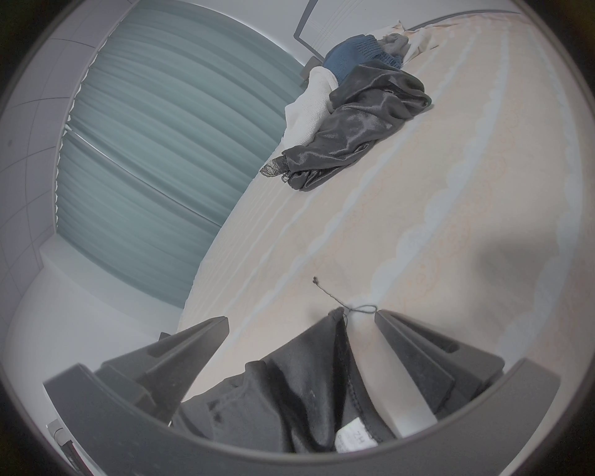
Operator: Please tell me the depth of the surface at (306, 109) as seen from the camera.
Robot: 8.3 in
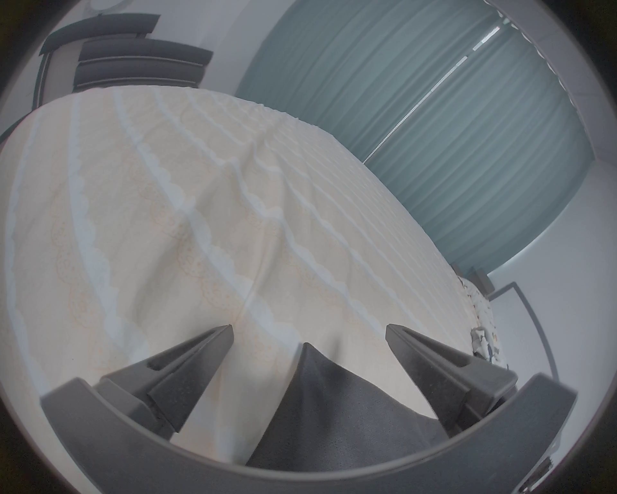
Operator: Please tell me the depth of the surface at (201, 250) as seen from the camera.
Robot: 4.0 in
